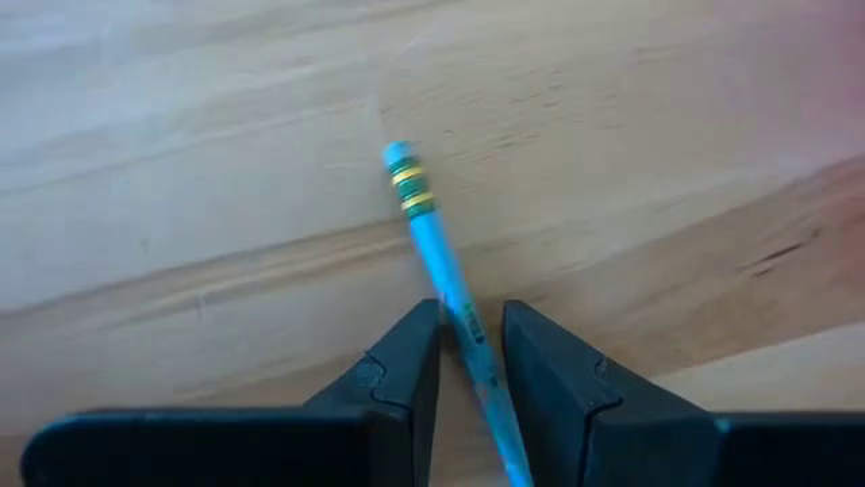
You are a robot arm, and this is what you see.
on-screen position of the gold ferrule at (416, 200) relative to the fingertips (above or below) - Above.
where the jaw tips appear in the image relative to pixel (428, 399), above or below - Above.
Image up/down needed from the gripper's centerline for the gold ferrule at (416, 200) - Up.
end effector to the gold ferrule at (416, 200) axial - 5mm.
